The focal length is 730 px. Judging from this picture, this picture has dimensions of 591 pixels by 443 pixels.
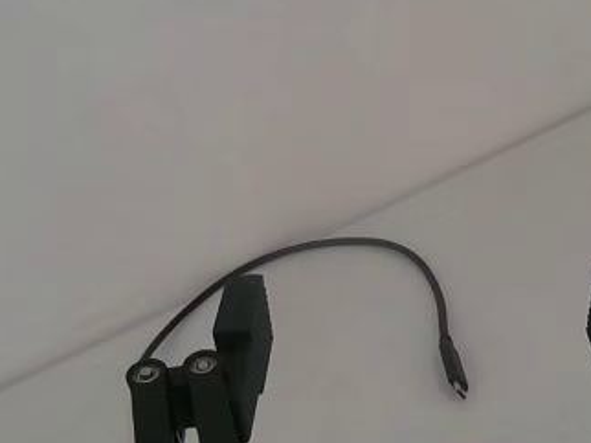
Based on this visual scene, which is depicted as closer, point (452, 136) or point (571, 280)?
point (571, 280)

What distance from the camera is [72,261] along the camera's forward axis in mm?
458

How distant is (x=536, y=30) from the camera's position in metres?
0.555

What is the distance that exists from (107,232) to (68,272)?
0.108ft

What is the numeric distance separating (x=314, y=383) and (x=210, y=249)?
0.137m

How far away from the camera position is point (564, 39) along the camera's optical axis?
1.868 ft

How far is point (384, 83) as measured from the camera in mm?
512

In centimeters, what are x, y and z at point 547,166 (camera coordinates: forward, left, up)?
(52.9, -19.1, 4.2)

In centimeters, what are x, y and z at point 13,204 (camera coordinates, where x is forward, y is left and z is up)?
(43.4, 15.6, 0.9)

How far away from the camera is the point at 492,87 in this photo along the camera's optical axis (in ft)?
1.818

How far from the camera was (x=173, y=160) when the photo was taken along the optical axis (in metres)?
0.464

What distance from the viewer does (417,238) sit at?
1.628ft

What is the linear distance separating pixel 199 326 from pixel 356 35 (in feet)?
0.728

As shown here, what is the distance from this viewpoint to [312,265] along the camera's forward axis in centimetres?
50.7

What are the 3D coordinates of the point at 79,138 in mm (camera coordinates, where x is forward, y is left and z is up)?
(438, 121, 47)

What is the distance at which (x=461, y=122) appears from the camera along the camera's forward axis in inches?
21.70

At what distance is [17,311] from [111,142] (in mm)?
115

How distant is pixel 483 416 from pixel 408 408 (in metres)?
0.039

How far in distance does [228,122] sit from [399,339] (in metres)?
0.175
